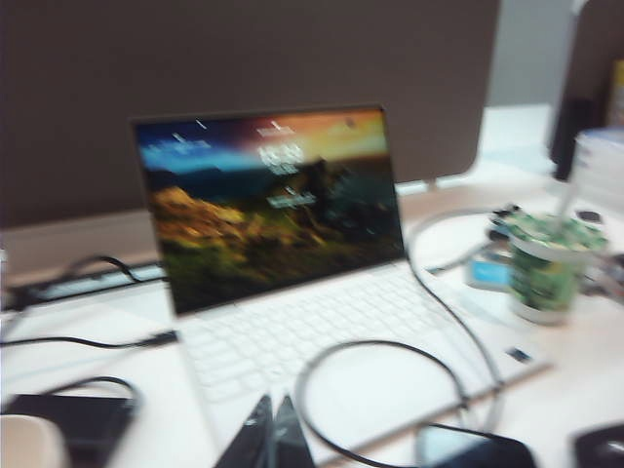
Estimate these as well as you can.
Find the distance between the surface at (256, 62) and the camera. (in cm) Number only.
60.7
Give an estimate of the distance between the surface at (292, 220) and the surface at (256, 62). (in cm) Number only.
24.8
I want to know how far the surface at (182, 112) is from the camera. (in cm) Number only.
58.8
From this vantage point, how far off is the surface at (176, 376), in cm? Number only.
38.6
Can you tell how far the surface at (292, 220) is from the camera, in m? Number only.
0.504
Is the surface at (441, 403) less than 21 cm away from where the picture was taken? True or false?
false
